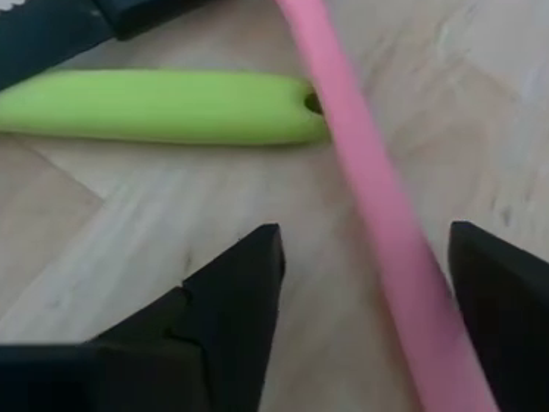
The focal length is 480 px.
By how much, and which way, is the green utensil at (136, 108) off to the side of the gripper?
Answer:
Left 3.9 cm.
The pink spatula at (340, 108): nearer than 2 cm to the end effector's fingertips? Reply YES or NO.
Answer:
NO.
